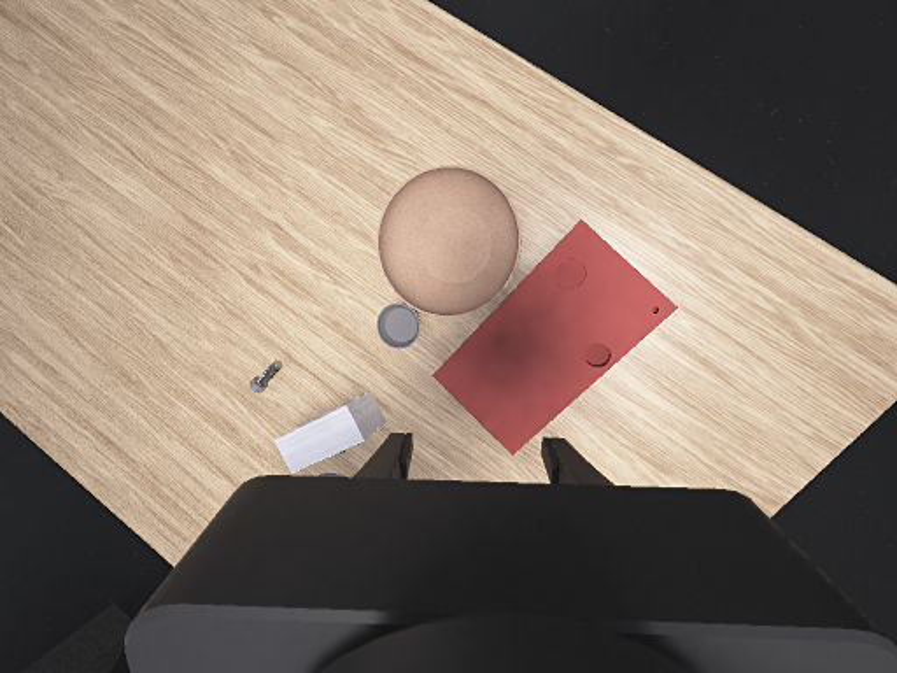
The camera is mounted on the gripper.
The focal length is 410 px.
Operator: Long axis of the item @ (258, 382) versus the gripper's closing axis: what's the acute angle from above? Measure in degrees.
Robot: 44
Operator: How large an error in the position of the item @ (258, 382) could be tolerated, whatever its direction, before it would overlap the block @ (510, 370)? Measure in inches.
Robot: 7.5
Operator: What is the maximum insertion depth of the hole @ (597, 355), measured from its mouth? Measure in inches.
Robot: 0.5
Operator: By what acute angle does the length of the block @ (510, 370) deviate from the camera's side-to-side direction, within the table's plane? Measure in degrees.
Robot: 47
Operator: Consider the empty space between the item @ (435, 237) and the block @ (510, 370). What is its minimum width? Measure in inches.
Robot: 0.4
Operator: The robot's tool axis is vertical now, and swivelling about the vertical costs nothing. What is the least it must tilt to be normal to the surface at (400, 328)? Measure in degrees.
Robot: 0
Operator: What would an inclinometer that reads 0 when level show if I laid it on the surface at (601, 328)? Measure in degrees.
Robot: 0
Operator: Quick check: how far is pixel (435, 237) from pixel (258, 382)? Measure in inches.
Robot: 10.9
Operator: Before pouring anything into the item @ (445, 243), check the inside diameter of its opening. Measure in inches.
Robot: 5.4
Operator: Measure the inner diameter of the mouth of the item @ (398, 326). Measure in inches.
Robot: 1.8
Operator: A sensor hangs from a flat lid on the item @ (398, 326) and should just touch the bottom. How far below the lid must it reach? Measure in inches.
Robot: 0.4
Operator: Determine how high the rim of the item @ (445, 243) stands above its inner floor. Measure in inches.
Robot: 1.5
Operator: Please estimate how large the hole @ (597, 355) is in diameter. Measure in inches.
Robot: 0.9
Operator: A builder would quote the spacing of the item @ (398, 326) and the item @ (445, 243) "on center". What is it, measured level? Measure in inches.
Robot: 4.1
